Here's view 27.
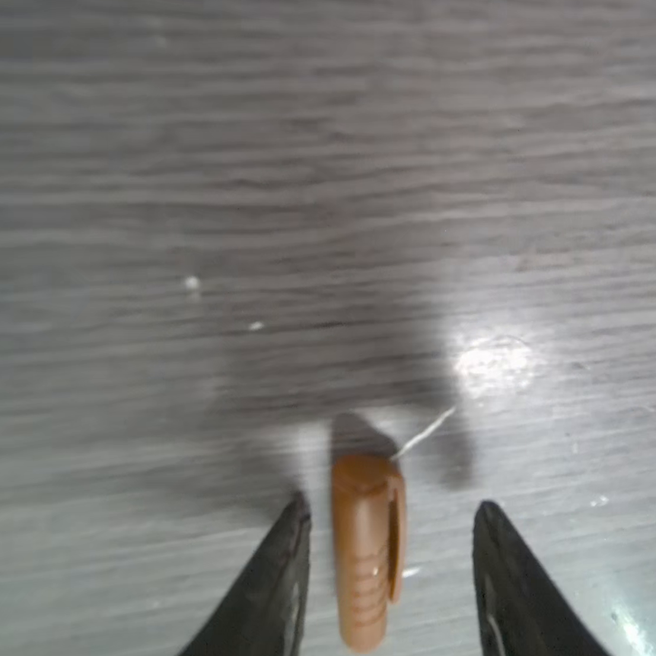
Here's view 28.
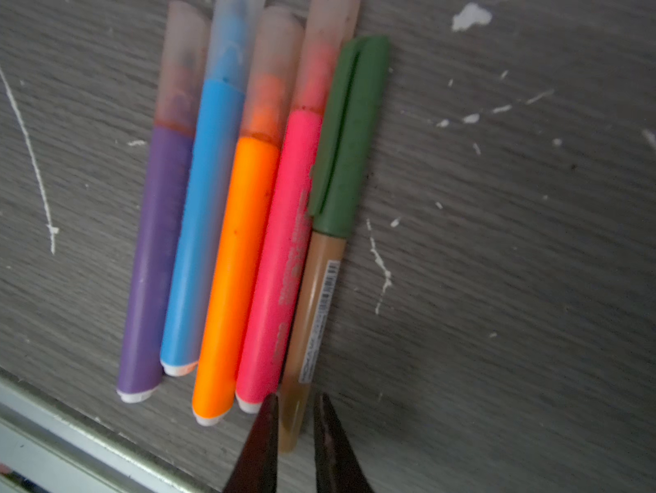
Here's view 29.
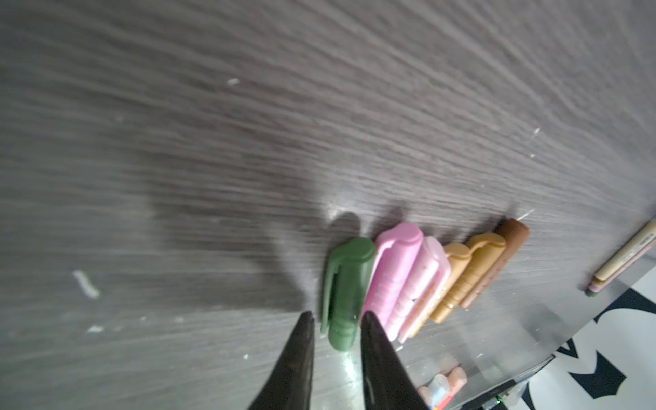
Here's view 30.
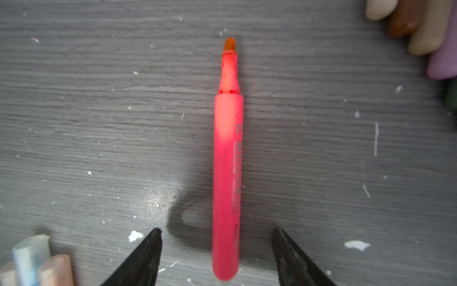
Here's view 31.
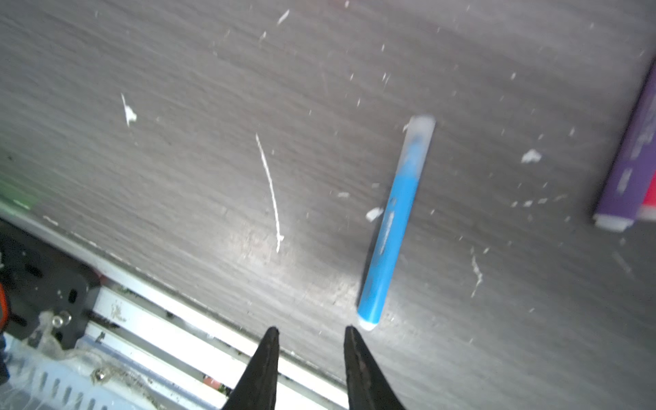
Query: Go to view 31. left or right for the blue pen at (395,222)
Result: right
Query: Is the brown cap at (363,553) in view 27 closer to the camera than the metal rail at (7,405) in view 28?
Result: yes
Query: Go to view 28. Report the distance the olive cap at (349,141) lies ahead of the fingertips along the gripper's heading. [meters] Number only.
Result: 0.023
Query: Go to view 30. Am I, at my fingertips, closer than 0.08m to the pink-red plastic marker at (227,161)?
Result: yes
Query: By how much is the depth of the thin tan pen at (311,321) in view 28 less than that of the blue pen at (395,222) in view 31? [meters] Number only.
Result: 0.052
